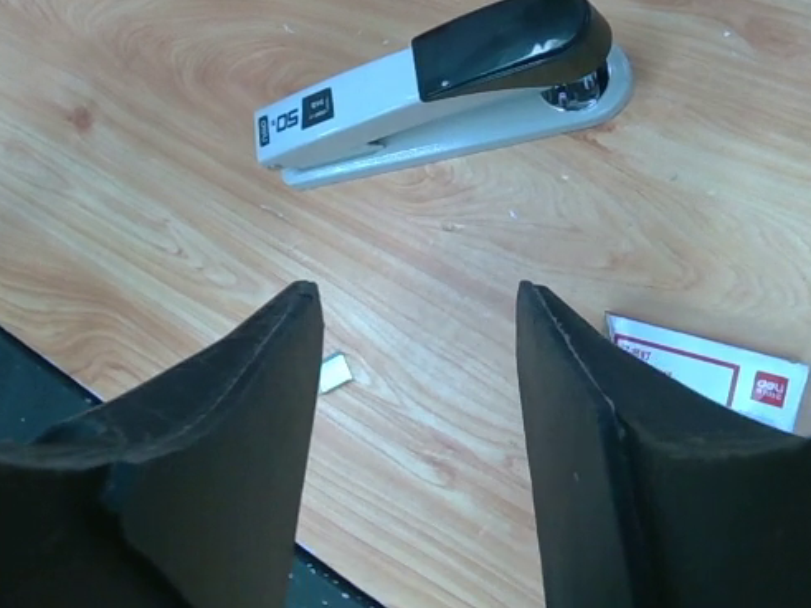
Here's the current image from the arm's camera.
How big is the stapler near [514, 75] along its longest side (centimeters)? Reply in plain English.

The longest measurement of the stapler near [514, 75] is around 14.5 centimeters.

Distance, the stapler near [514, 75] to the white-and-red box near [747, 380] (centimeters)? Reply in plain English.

Between the stapler near [514, 75] and the white-and-red box near [747, 380], the distance is 12.9 centimeters.

